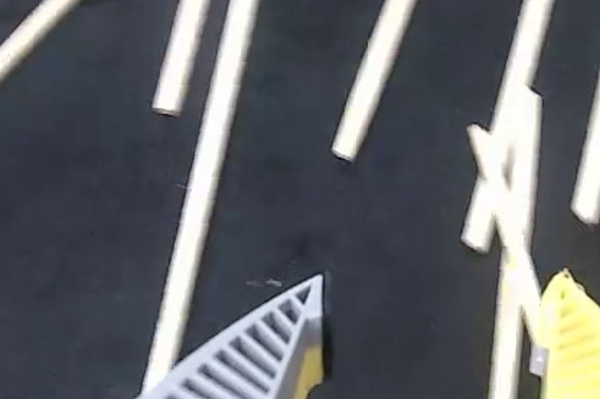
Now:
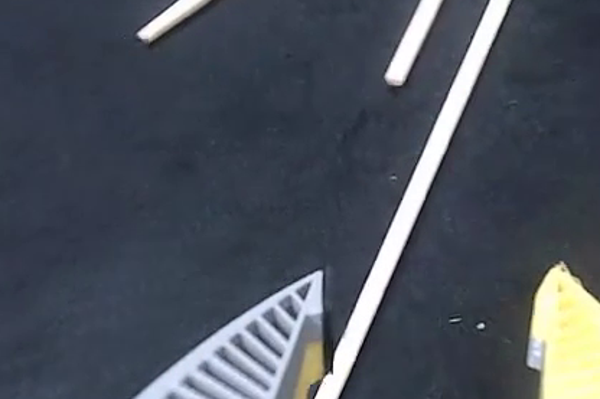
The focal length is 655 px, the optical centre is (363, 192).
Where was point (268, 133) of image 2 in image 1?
[72, 177]
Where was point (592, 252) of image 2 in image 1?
[346, 207]
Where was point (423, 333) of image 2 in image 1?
[228, 301]
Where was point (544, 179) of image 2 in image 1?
[301, 161]
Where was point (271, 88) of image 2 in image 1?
[68, 141]
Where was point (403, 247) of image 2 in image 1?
[201, 240]
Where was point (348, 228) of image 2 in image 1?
[154, 237]
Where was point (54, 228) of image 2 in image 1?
out of view
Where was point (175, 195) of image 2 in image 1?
[1, 247]
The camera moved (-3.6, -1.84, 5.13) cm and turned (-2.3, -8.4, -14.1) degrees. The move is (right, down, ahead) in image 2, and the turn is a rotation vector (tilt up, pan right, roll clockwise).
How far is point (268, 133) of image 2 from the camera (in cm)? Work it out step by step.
In image 1: (72, 177)
Lens distortion: small
Corrected for the turn = (72, 177) rotated by (2.3, 8.4, 14.1) degrees = (194, 97)
Shift in x = 194 - 268 = -74 px
Pixels from centre = 194 - 363 = -169 px
Depth = (focal length * move right - pixels from centre * move ahead) / shift = (655 * (-3.6) - (-169) * 5.13) / (-74) = (-2358 - (-866.97)) / (-74) = -1491.03 / (-74) = 20.1 cm
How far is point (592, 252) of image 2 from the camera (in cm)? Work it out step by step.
In image 1: (346, 207)
Lens distortion: small
Corrected for the turn = (346, 207) rotated by (2.3, 8.4, 14.1) degrees = (442, 188)
Shift in x = 442 - 592 = -150 px
Pixels from centre = 442 - 363 = 79 px
Depth = (focal length * move right - pixels from centre * move ahead) / shift = (655 * (-3.6) - 79 * 5.13) / (-150) = (-2358 - 405.27) / (-150) = -2763.27 / (-150) = 18.4 cm
